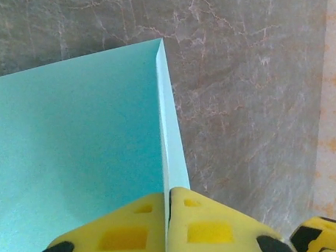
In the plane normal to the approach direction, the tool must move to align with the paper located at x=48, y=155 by 4.6 cm to the left and 0.6 cm up.
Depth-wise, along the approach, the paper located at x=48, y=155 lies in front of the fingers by 1.6 cm.
